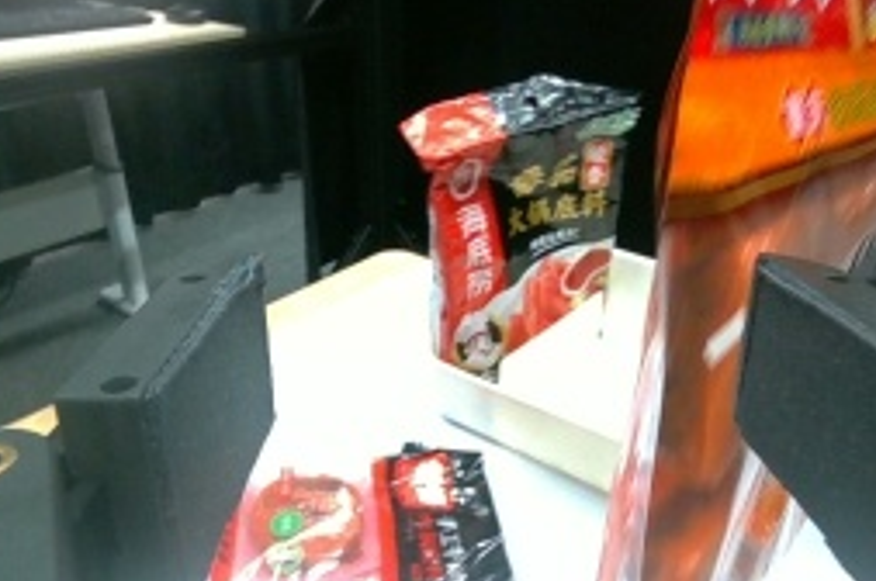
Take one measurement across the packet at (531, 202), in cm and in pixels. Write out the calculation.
Actual size: about 15.8 cm
Edges: (514, 83), (550, 326)
Size in the image = sqrt((550 - 514)^2 + (326 - 83)^2) = 246 px
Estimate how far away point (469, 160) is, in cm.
41.6
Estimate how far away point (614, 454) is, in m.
0.418
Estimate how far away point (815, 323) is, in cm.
9.0
